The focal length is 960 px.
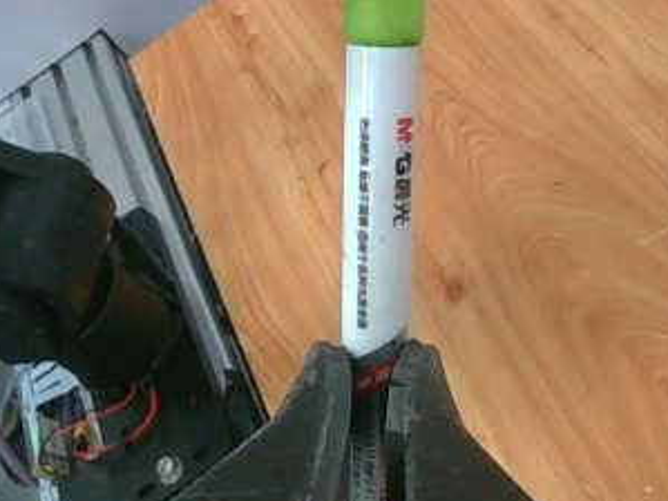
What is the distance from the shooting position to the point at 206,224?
1.959 feet

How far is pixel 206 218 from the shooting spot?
600mm

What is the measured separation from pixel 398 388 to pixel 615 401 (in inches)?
12.33

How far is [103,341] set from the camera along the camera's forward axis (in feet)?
1.632

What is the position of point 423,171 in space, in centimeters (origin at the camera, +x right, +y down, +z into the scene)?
(5.1, -4.4, 53.5)

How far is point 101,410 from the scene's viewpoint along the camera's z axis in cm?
53.3

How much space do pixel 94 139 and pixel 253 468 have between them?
624 millimetres

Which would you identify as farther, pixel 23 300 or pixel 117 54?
pixel 117 54

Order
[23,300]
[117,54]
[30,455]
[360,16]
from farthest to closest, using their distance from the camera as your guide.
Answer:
[117,54], [30,455], [23,300], [360,16]

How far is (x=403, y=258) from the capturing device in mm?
136

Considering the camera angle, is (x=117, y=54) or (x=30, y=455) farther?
(x=117, y=54)

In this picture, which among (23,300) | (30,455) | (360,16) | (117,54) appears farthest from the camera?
(117,54)

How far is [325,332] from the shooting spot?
0.509 metres

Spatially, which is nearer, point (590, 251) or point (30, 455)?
point (590, 251)

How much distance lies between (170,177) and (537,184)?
0.256 meters

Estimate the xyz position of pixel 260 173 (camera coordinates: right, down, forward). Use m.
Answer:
(-0.043, -0.047, 0.597)

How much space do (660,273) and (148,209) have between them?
1.086 feet

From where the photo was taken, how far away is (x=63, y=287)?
0.444 m

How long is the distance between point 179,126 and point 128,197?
61 millimetres

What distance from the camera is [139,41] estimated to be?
0.781 m

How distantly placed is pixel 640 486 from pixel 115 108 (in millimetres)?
465

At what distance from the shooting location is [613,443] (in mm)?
403

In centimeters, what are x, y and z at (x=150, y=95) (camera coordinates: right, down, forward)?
(-12.8, -11.0, 69.5)
